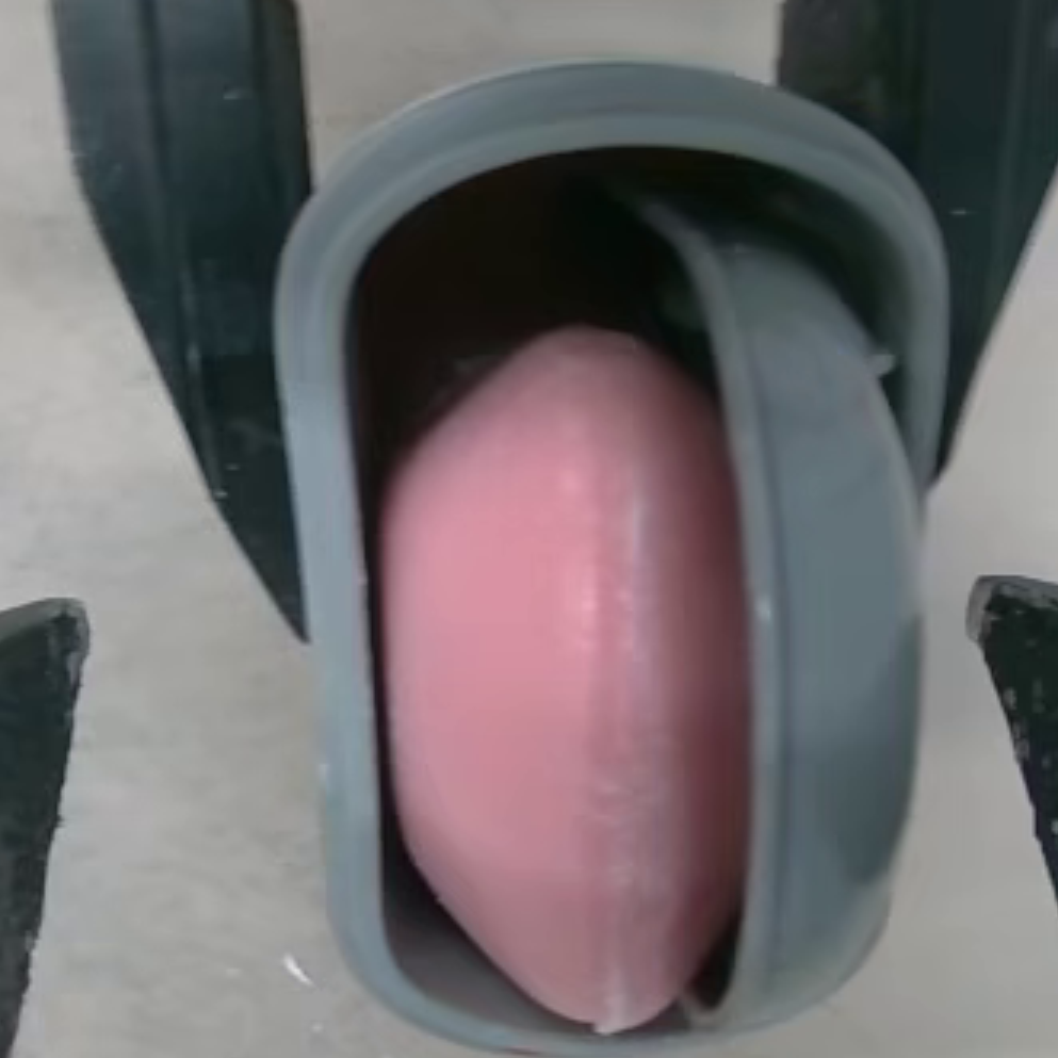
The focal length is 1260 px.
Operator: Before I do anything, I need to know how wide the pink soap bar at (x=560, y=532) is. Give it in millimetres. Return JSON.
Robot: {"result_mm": 23}
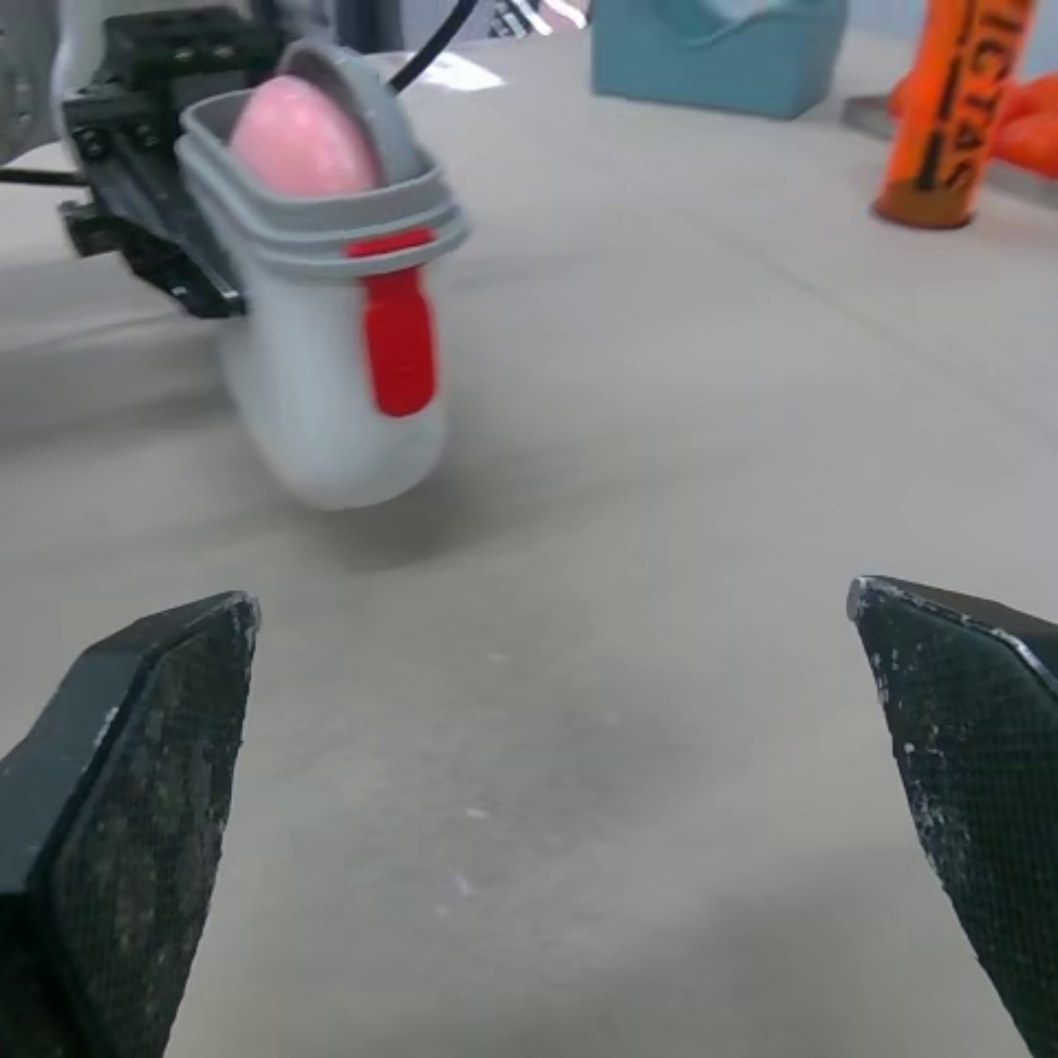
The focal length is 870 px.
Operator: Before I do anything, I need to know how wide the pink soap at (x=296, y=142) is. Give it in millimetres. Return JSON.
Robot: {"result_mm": 21}
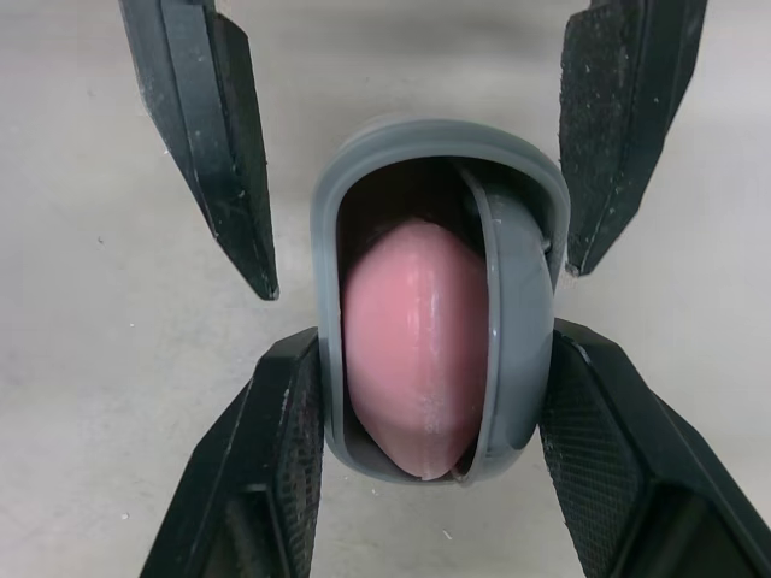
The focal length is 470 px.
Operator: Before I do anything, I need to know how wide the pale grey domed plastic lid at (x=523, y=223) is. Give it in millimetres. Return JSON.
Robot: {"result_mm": 37}
